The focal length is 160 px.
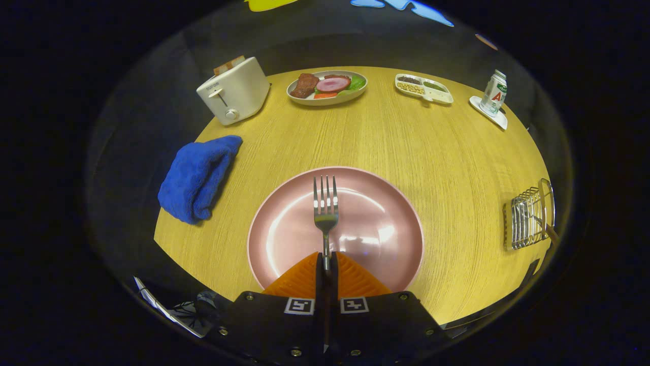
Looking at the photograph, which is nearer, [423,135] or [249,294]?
[249,294]

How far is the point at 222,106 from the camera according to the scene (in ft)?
0.895

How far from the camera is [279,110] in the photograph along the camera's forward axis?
0.346 meters

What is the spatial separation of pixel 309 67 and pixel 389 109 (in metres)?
0.454

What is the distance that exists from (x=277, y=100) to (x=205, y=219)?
0.377 m

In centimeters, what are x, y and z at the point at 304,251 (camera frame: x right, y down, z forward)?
(-3.1, 9.3, 18.6)

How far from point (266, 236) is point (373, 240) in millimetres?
134

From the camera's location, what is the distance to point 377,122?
0.917 ft

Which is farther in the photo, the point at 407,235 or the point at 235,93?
the point at 235,93

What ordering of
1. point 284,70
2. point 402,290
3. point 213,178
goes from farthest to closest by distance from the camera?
point 284,70 → point 213,178 → point 402,290

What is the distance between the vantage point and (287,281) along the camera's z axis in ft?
0.293

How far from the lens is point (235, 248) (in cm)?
20.4

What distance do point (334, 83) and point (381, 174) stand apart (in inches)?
11.67

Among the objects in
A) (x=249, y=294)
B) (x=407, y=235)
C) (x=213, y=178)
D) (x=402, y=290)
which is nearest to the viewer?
(x=249, y=294)

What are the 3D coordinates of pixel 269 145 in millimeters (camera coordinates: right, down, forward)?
(-115, -91, 292)

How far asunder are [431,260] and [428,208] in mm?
83

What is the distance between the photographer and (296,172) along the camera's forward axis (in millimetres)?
253

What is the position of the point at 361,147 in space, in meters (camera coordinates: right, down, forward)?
(0.052, -0.074, 0.258)

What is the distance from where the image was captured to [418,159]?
0.755ft

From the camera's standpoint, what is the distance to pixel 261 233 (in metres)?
0.188

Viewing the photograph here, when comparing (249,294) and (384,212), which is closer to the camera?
(249,294)

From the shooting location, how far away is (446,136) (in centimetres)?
24.1

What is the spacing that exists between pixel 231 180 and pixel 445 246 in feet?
1.220
